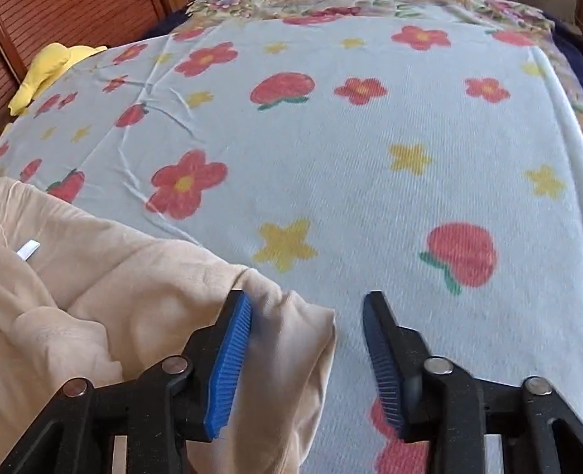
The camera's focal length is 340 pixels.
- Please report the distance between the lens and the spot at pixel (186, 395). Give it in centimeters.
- 7.1 centimeters.
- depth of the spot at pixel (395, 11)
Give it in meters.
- It's about 0.801 meters away.
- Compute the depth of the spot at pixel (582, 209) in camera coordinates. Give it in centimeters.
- It's 13.6 centimeters away.
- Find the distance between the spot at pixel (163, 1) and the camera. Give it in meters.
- 1.159 meters or so.
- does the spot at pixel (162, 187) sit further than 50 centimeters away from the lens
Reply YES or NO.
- NO
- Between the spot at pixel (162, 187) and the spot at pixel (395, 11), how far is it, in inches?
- Straight line: 36.9 inches.
